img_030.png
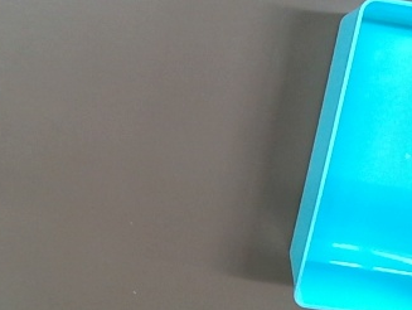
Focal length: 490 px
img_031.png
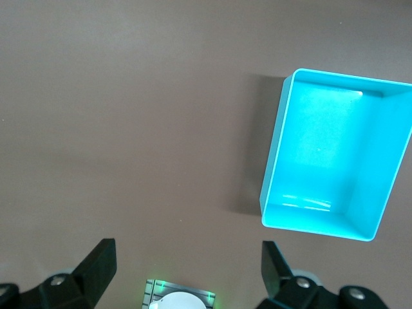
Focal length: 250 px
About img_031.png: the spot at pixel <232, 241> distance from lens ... 64 cm
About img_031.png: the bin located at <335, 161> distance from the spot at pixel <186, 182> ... 35 cm
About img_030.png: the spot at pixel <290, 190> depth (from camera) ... 59 cm
